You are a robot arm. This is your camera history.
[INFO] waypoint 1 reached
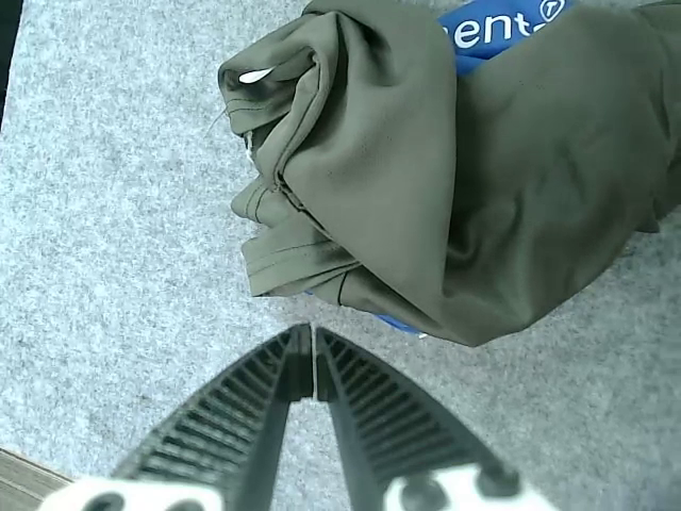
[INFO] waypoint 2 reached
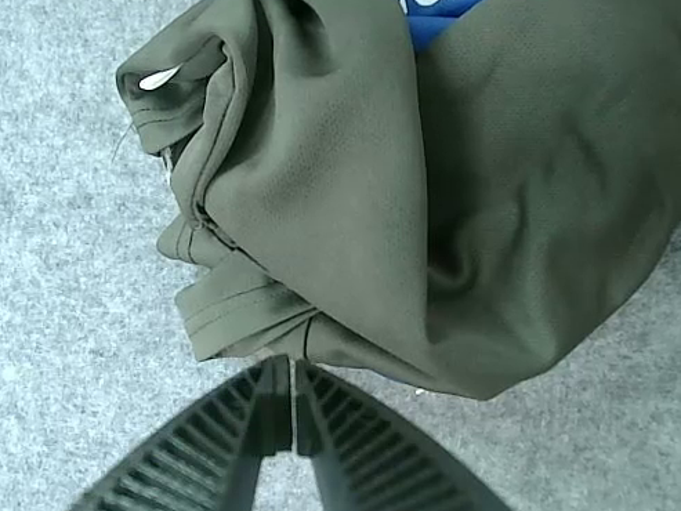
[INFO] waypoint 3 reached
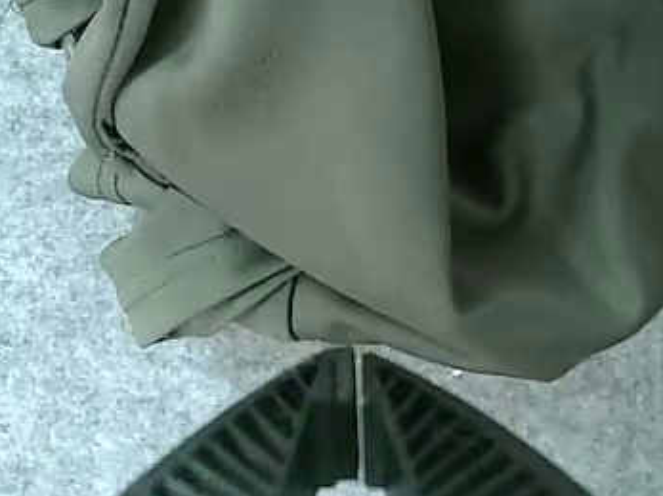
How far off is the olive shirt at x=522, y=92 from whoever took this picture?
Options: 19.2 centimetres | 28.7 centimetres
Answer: 19.2 centimetres
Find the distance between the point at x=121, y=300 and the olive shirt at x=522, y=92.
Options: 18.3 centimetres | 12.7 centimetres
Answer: 12.7 centimetres
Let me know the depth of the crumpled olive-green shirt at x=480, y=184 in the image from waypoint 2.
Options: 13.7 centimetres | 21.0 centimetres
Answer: 21.0 centimetres
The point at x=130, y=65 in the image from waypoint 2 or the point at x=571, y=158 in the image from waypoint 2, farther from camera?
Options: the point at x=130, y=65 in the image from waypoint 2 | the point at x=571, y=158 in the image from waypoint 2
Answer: the point at x=130, y=65 in the image from waypoint 2
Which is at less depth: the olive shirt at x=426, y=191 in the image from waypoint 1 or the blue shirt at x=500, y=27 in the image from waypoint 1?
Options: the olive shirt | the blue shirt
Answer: the olive shirt
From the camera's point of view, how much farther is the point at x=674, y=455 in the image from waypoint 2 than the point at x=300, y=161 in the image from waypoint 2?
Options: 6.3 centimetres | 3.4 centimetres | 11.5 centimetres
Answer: 6.3 centimetres
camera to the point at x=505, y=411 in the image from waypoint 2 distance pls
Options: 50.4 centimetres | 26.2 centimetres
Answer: 26.2 centimetres
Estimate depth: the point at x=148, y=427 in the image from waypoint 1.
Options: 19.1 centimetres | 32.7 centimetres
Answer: 32.7 centimetres
